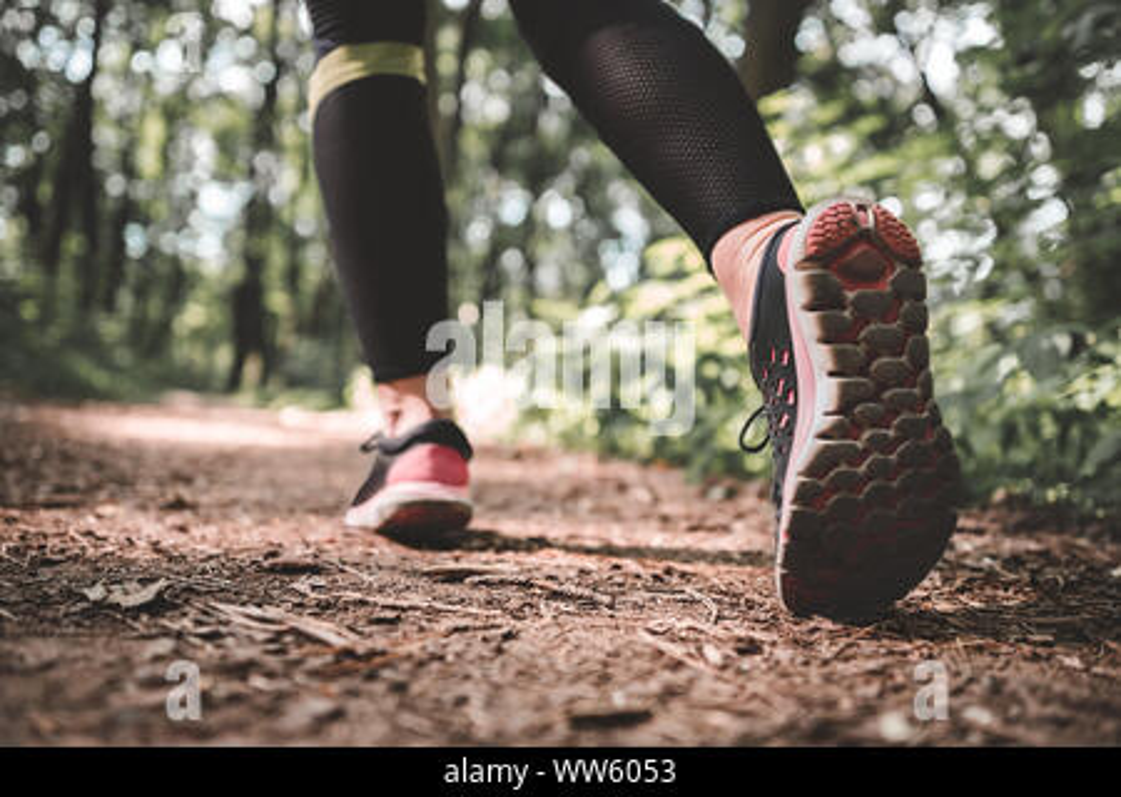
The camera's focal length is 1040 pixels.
### Report the depth value at the black and pink sneaker @ <850, 409>. Say it as you would aloud.
Sixty-two centimetres.

### From the camera, how far is pixel <885, 245>? Say it as you would aloud.
Sixty-three centimetres.

### depth of pixel <561, 36>
Say it as you would aloud.
Seventy-three centimetres.

### Give me the depth of pixel <638, 51>. Say it as you would aloud.
Seventy-one centimetres.

### Tell me the distance between pixel <638, 51> and the black and pink sneaker @ <850, 409>. Say it as you would aloud.
Twenty-eight centimetres.

### How far off is pixel <337, 133> from pixel <885, 245>? Say it as you would aloud.
Forty-five centimetres.

